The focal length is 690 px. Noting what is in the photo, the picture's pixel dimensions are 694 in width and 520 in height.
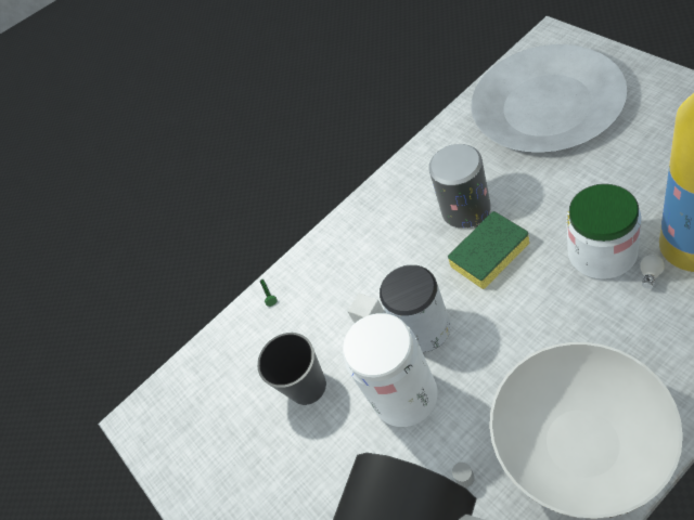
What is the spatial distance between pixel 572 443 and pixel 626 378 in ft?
0.321

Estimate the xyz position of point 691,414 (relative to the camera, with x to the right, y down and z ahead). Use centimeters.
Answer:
(39.3, 17.6, 78.5)

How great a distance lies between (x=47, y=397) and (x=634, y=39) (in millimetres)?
1997

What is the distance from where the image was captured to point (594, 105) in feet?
3.505

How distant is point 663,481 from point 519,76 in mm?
692

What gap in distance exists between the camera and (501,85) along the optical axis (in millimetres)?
1143

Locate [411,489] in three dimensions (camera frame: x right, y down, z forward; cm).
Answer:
(3.3, 11.8, 35.5)

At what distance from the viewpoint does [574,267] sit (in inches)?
36.64

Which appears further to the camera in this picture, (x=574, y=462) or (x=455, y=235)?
(x=455, y=235)

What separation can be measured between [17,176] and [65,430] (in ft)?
3.734

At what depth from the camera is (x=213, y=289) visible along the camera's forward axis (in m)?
1.977

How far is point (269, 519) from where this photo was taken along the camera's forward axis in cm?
85.7

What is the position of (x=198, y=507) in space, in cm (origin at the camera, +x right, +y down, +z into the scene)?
(-19.2, 32.1, 89.2)

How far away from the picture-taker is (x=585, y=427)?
80.6 cm

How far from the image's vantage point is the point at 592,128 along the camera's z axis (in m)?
1.033

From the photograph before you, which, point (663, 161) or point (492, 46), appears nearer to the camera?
point (663, 161)

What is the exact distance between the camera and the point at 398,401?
0.803 m

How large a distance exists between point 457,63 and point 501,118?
1180mm

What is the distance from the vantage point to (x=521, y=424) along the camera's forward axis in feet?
2.677

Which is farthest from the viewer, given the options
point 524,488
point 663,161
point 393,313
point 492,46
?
point 492,46

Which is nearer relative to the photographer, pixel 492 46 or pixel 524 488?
pixel 524 488

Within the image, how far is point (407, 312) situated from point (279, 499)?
0.288m

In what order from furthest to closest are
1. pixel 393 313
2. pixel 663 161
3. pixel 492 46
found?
pixel 492 46 > pixel 663 161 > pixel 393 313
